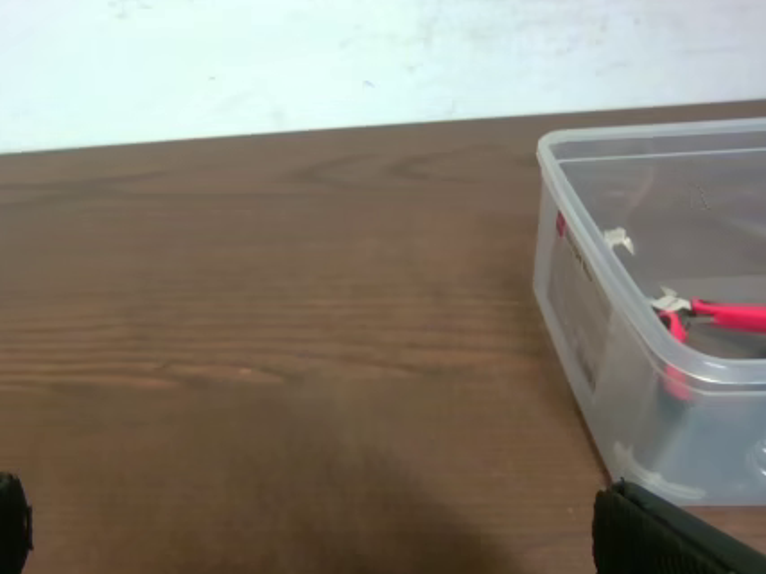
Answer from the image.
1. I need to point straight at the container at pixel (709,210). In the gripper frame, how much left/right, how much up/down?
23.3 centimetres right, 2.8 centimetres down
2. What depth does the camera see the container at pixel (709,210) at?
33.8 centimetres
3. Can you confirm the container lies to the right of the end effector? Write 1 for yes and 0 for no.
1
